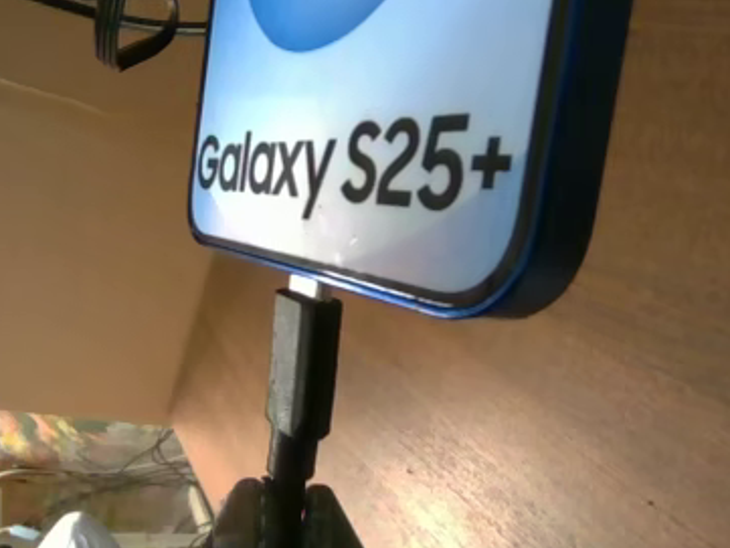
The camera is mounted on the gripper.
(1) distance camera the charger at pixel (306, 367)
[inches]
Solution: 3
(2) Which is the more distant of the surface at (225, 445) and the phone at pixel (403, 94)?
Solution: surface at (225, 445)
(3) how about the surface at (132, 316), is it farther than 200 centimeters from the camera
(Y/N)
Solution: N
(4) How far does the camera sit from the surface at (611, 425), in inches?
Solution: 14
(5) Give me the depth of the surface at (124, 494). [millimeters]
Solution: 2291
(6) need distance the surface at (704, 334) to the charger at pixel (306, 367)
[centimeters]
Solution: 30
